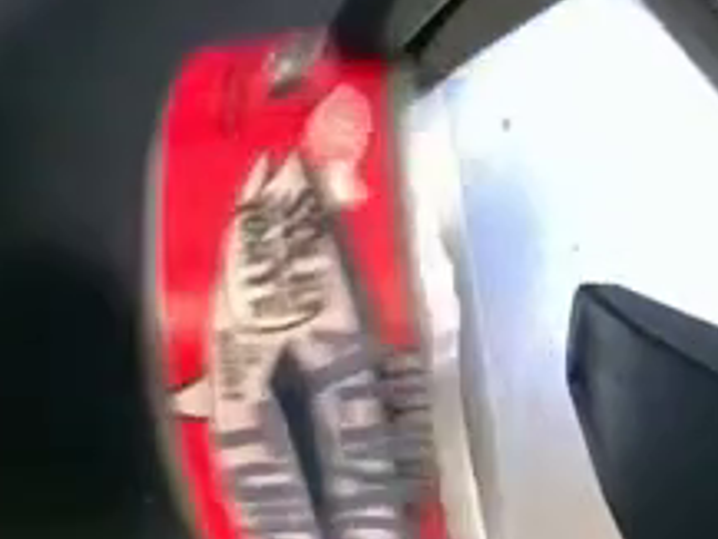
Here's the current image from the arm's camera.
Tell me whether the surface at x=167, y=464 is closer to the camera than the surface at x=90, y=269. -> Yes.
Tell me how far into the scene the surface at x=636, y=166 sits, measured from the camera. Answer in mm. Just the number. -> 454
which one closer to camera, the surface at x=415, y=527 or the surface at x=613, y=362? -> surface at x=613, y=362
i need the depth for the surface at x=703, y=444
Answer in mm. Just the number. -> 91
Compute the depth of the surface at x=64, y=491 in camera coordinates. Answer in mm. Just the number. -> 169
